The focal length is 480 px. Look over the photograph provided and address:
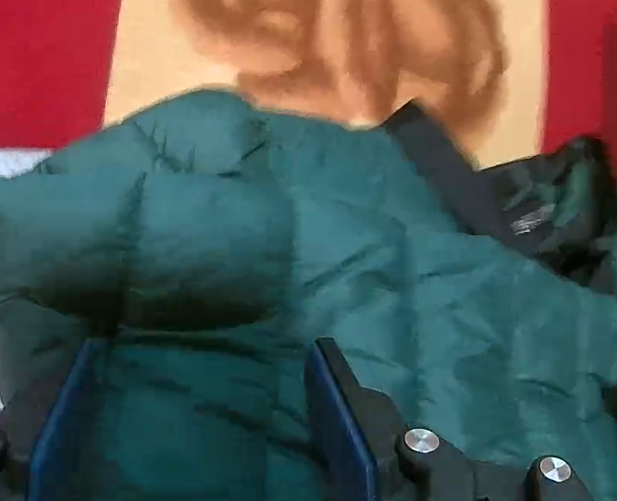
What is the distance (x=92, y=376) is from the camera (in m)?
0.106

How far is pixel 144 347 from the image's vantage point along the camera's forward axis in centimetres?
12.7

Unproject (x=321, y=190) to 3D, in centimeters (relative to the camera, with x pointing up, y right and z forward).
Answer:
(2.4, 0.6, 19.1)

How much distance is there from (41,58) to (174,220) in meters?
0.139

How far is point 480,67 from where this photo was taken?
0.270m

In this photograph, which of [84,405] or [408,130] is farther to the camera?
[408,130]

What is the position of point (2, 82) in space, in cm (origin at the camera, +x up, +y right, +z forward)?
(8.6, -14.9, 19.3)

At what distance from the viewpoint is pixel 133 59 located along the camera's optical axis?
0.697ft

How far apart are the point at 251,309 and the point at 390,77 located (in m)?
0.172

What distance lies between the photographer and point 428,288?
17.7 cm

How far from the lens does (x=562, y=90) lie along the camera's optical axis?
295mm

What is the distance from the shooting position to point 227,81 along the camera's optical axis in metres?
0.229

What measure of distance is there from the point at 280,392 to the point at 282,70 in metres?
0.168

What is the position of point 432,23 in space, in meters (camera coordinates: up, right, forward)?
(0.130, 0.079, 0.254)

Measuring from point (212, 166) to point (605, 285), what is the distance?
22.0 cm

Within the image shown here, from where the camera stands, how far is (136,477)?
10.4 cm

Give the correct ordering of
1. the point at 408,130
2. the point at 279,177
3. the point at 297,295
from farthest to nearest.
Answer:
the point at 408,130
the point at 279,177
the point at 297,295

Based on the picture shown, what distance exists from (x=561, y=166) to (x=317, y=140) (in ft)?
0.613

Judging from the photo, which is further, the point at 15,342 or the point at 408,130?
the point at 408,130

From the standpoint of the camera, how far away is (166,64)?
21.8cm

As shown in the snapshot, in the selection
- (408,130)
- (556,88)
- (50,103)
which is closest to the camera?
(50,103)

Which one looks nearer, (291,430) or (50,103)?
(291,430)

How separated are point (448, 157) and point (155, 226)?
0.158m
